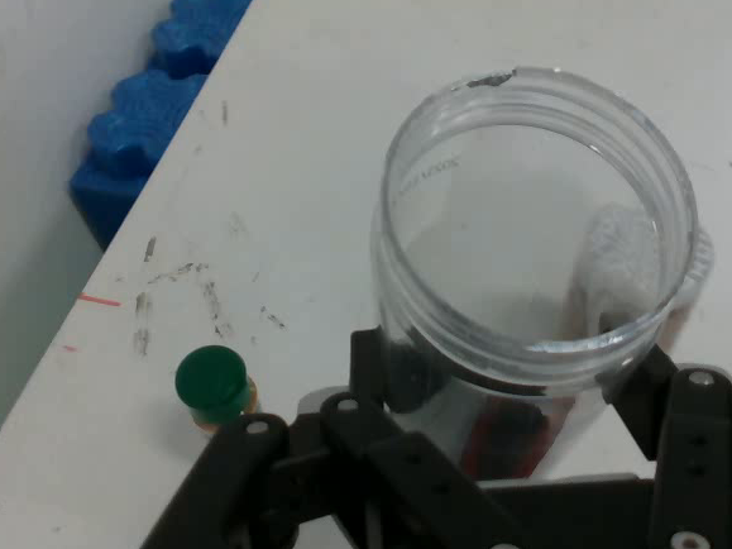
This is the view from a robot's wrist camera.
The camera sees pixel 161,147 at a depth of 72 centimetres.
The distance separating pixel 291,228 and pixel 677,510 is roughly 49 centimetres.
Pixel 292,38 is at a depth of 72 centimetres.
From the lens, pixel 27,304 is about 74 centimetres away.
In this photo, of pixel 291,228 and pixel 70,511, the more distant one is pixel 291,228.
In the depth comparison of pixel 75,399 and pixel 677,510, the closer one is pixel 677,510.
